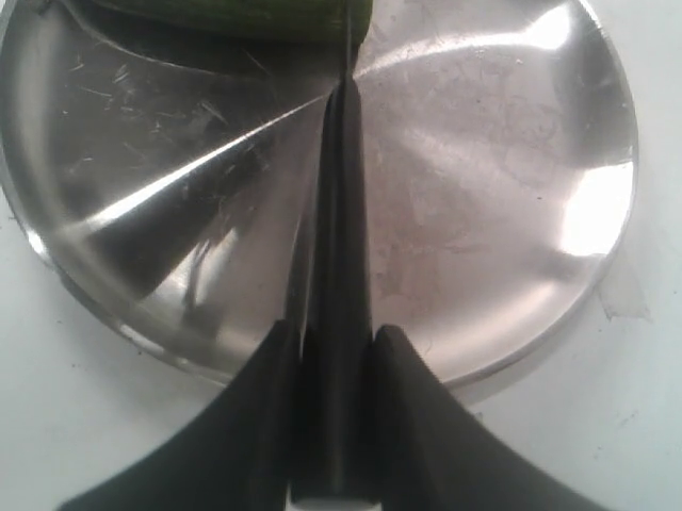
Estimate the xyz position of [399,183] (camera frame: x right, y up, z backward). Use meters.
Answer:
(0.024, 0.019, -0.211)

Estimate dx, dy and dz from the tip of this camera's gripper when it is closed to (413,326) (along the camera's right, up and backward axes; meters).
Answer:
(0.027, -0.003, -0.069)

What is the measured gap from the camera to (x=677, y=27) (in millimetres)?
272

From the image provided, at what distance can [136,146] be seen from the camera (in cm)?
19.6

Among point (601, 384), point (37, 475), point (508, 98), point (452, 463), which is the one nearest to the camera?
point (452, 463)

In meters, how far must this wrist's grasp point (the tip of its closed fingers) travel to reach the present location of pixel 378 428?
0.041

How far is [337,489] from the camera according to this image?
0.078 meters

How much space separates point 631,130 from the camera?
0.238m

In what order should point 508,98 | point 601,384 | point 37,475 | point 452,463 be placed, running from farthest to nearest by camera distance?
point 508,98 > point 601,384 > point 37,475 > point 452,463

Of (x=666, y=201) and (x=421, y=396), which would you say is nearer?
(x=421, y=396)

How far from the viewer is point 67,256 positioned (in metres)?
0.178

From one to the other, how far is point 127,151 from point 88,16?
61mm

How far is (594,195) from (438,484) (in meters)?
0.191

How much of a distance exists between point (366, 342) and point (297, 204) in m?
0.100

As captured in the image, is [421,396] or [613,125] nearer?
[421,396]

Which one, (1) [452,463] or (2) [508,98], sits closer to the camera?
(1) [452,463]

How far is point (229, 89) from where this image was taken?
0.211 m

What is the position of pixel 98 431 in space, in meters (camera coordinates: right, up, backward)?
(-0.075, -0.063, -0.166)

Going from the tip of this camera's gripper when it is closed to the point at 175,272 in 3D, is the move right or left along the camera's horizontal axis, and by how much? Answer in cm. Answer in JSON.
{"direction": "left", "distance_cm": 5.6}

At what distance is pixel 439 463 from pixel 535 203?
16.9 cm

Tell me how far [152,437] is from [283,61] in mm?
150

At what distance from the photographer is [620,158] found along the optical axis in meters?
0.231

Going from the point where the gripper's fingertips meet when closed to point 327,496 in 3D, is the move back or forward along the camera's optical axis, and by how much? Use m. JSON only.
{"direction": "back", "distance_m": 0.041}

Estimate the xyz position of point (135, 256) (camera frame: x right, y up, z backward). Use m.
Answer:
(-0.070, -0.009, -0.182)

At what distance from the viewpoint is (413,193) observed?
21.0 cm

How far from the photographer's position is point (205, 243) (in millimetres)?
187

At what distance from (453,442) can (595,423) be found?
0.146 m
